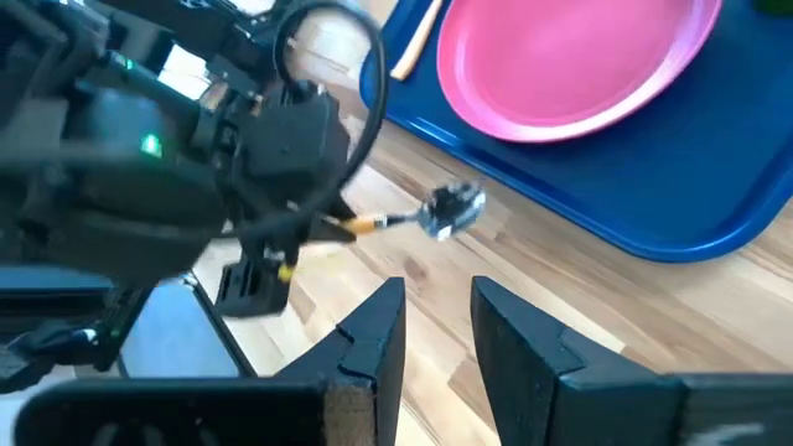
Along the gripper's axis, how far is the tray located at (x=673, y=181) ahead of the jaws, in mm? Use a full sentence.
The fingertips would draw even with the tray located at (x=673, y=181) after a forward move of 222 mm.
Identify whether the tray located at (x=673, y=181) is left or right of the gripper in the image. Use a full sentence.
The side of the gripper that the tray located at (x=673, y=181) is on is the right.
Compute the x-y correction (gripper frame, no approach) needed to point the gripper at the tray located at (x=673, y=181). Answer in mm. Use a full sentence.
Aligning the claw with the tray located at (x=673, y=181) in the gripper's own frame takes 209 mm to the right and 26 mm down.
